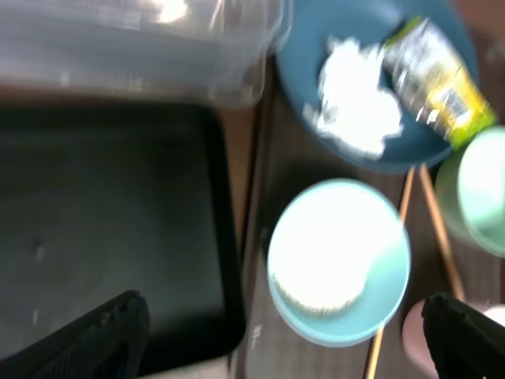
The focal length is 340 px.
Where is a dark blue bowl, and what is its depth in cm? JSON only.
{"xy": [368, 20], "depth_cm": 33.7}
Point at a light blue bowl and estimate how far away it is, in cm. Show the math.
Location: (340, 331)
Endpoints: (338, 179), (338, 346)
Size in pixels = 346 − 179 = 167 px
Actual size ≈ 12.7 cm
Distance from the camera = focal length × actual size / size in pixels = 340 × 12.7 / 167 = 25.9 cm
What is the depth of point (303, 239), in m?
0.30
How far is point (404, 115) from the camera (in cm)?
33.9
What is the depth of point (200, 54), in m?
0.23
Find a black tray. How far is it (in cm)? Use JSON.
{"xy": [89, 217], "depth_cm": 25.1}
